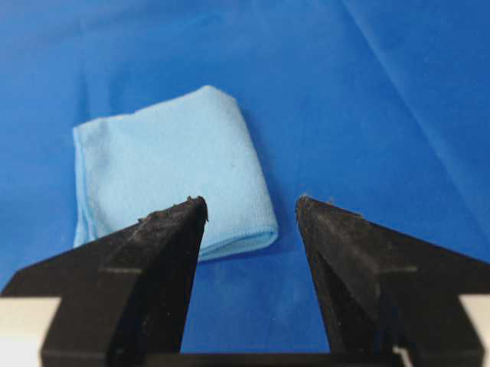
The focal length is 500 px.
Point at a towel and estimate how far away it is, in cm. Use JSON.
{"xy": [182, 147], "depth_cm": 40.0}
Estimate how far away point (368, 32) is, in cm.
48.5
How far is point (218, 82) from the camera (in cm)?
46.0
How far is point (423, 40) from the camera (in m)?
0.471
